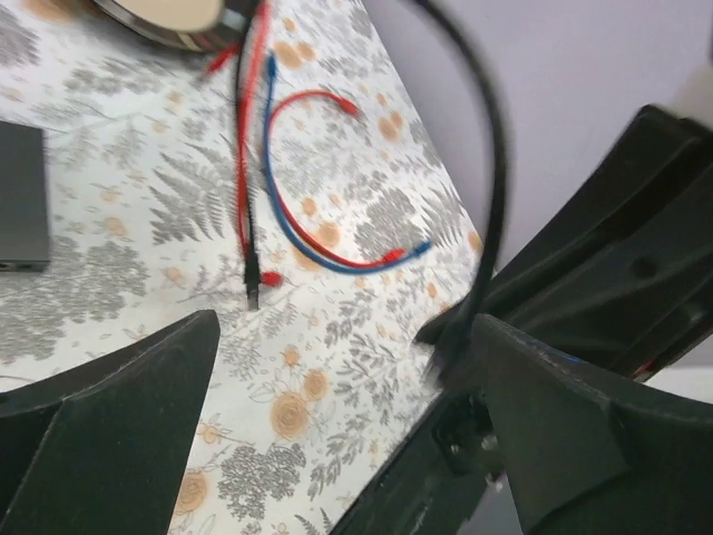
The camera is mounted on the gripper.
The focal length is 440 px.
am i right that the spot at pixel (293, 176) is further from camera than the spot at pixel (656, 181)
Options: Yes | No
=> Yes
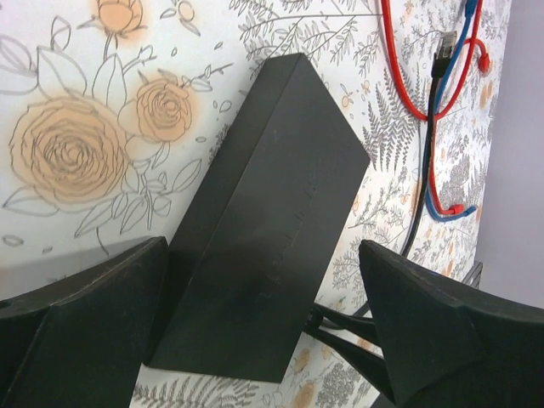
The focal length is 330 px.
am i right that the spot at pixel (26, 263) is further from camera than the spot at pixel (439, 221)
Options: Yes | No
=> No
